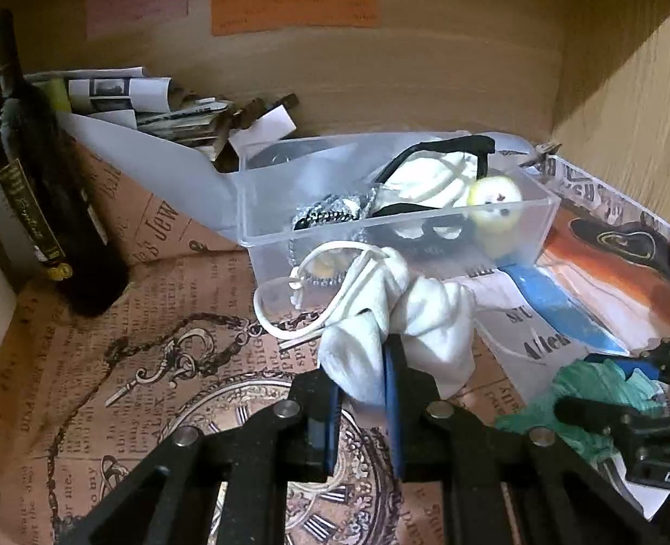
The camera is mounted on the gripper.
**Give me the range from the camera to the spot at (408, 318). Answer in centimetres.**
~12.9 centimeters

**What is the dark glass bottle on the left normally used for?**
Holding a drink such as wine

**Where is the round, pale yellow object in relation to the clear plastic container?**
The round, pale yellow object is inside the clear plastic container, at its right end.

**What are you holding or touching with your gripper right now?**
The gripper is holding a bunched-up white fabric item with a white cord loop.

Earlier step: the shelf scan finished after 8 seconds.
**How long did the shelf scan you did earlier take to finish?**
The shelf scan took 8 seconds to finish.

